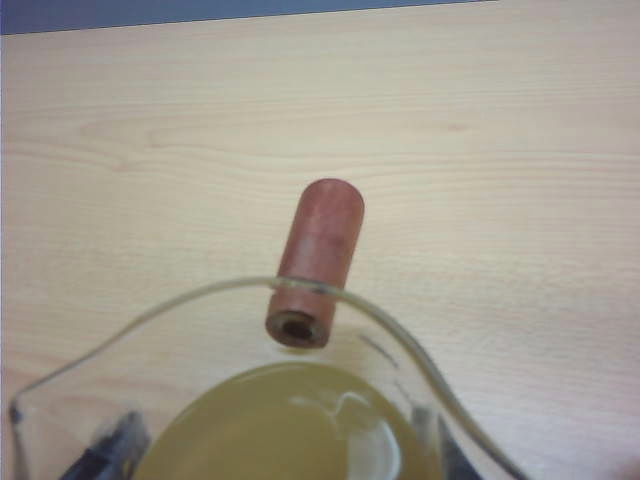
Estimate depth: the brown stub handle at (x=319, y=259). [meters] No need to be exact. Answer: 0.10 meters.
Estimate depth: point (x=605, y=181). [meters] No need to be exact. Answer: 0.18 meters.
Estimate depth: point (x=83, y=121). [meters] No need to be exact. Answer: 0.28 meters.
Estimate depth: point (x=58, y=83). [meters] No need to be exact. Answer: 0.34 meters.
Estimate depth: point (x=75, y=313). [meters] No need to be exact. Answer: 0.16 meters.
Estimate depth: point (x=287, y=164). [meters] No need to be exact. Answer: 0.22 meters.
